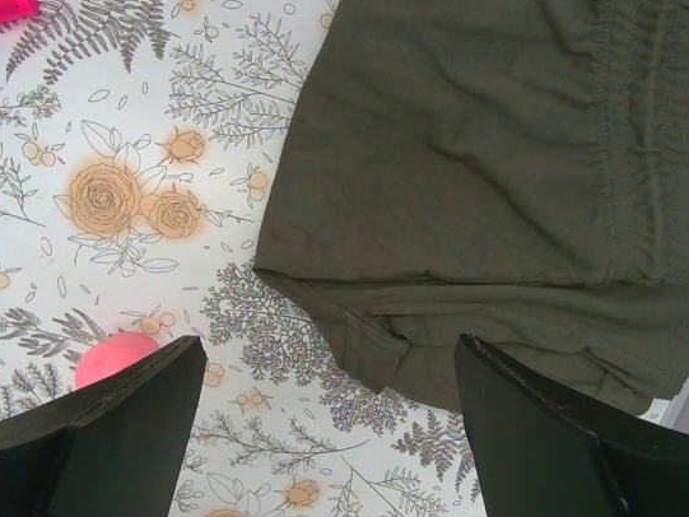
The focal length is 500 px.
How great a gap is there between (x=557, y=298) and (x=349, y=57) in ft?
0.57

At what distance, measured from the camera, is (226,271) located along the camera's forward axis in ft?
0.96

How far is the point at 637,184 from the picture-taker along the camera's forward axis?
26.8cm

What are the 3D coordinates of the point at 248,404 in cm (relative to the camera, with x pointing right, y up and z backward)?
(-5.8, -8.9, -29.8)

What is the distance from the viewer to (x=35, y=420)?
3.15 inches

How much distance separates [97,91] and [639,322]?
336 millimetres

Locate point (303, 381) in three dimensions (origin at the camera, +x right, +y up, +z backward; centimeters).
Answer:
(-2.5, -7.5, -30.0)

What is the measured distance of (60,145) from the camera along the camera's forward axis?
28.1 centimetres

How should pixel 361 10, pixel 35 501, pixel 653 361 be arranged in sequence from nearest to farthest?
pixel 35 501 → pixel 361 10 → pixel 653 361

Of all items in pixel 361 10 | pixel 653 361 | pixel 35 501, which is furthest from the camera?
pixel 653 361

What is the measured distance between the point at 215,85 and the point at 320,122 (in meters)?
0.07

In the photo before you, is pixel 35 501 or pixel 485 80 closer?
pixel 35 501

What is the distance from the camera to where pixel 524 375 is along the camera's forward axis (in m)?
0.11

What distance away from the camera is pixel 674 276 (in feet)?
0.89

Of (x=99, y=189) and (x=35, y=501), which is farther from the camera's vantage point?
(x=99, y=189)

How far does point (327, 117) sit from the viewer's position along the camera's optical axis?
0.896ft

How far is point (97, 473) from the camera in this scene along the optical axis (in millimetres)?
81

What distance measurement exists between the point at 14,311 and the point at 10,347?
22mm

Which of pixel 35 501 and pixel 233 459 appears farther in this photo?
pixel 233 459

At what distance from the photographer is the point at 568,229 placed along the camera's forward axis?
0.27 metres

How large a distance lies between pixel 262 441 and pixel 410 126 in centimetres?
20.4

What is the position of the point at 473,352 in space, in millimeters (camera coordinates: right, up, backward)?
(34, -25, -130)

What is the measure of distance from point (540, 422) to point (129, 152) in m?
0.27
